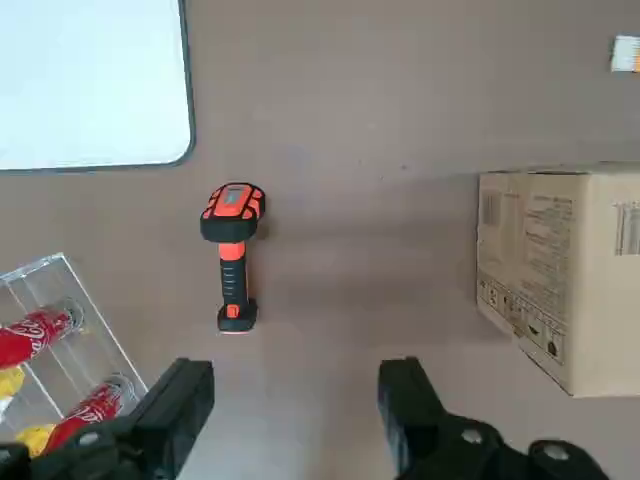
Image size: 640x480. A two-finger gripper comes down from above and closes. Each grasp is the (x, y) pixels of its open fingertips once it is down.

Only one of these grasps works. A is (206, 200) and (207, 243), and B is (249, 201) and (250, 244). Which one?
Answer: A

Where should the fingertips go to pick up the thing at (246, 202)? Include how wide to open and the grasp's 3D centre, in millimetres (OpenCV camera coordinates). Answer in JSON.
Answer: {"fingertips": [[195, 221], [263, 231]], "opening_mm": 85, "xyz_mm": [-117, -22, 483]}

